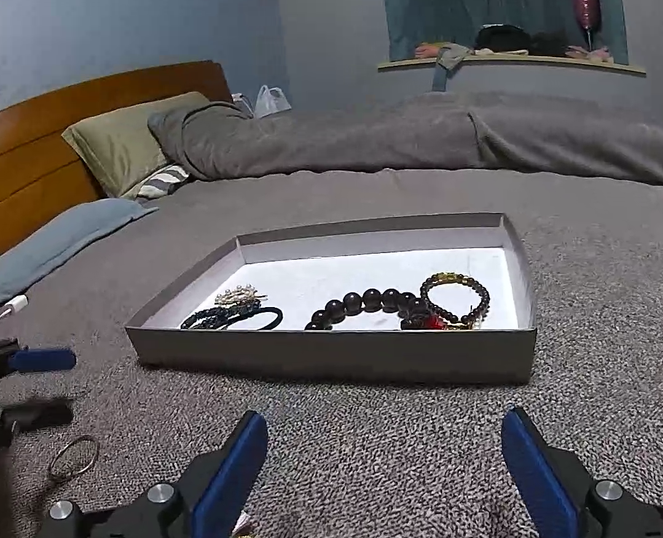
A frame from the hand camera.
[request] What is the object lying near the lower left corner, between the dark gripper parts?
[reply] It is a thin metal ring or hoop.
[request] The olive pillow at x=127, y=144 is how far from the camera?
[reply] It's 117.6 centimeters away.
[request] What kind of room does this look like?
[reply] A bedroom
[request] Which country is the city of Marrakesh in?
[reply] Morocco
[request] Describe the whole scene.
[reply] A shallow grey box with a white inside holds several pieces of jewelry, including dark beaded bracelets, on a grey bed. Pillows and a wooden headboard are on the left, with a bunched grey cover across the back and a windowsill with some items beyond it. Blue and black gripper parts show at the bottom and left edges.
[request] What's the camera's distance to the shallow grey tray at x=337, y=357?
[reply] About 20.8 centimeters.
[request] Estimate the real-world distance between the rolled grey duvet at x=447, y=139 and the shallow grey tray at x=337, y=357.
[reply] Around 63.4 centimeters.
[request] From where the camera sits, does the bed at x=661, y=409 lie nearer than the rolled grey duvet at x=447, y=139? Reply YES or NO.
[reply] YES
